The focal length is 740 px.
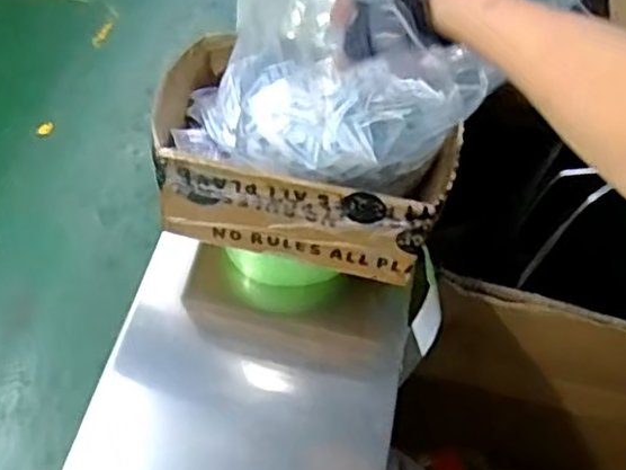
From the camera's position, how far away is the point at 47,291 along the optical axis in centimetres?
67.2

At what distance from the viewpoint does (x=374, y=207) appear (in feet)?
1.820

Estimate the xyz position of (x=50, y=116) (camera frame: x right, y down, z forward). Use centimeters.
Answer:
(-28.3, -12.8, 79.3)

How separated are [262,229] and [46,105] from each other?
0.349 metres

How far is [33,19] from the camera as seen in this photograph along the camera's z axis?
2.852 feet

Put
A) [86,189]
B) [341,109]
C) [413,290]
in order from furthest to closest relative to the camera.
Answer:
[86,189]
[413,290]
[341,109]

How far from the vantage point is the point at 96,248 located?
0.704 metres

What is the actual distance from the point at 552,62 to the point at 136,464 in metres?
0.411

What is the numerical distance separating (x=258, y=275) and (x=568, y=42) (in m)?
0.392

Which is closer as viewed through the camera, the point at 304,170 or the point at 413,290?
the point at 304,170

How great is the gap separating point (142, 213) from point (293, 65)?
0.238m

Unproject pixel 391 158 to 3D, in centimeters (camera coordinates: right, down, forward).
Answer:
(6.0, -5.9, 57.4)

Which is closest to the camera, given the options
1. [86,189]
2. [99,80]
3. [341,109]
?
[341,109]

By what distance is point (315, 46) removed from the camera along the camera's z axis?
1.918 ft

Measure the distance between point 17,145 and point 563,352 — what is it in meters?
0.736

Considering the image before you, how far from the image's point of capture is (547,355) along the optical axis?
1.045 m

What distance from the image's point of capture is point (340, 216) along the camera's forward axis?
56.8 cm

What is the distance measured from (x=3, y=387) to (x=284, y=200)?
281 millimetres

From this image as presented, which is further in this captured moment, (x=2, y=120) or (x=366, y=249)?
(x=2, y=120)

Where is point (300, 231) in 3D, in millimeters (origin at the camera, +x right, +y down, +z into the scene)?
(-10, -3, 597)

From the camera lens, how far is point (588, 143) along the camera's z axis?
1.129ft

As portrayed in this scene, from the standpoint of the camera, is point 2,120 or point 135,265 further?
point 2,120

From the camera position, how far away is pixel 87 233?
713mm
